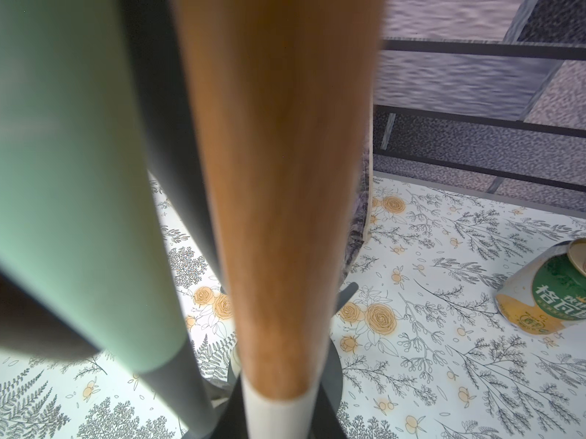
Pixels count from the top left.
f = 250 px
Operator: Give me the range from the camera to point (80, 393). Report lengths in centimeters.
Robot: 29.0
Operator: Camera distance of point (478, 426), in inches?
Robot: 11.0
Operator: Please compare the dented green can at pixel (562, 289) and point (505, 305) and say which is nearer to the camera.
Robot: dented green can at pixel (562, 289)
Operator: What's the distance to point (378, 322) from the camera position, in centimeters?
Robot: 34.3
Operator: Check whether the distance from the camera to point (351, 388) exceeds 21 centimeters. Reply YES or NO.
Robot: YES.
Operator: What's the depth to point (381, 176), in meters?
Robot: 0.527
